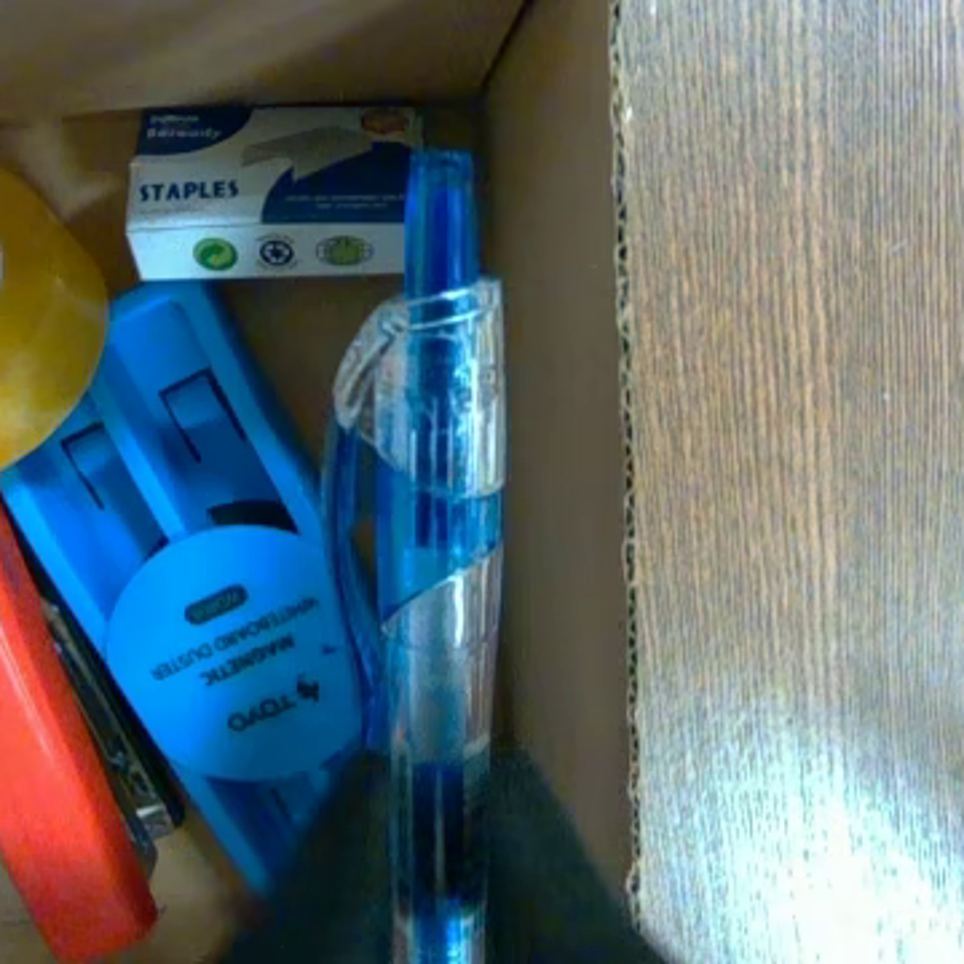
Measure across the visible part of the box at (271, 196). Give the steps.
Actual span ≈ 3.0 cm
Edge pixels: (271, 108), (271, 274)
Span in pixels = 274 − 108 = 166 px
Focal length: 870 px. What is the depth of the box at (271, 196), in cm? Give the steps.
Depth = focal length × actual span ÷ span in pixels = 870 × 3.0 ÷ 166 = 15.7 cm
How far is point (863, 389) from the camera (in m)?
0.198
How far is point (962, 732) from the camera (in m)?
0.223
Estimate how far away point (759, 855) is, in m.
0.227
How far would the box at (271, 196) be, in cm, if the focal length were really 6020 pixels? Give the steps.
Depth = focal length × actual span ÷ span in pixels = 6020 × 3.0 ÷ 166 = 108.8 cm
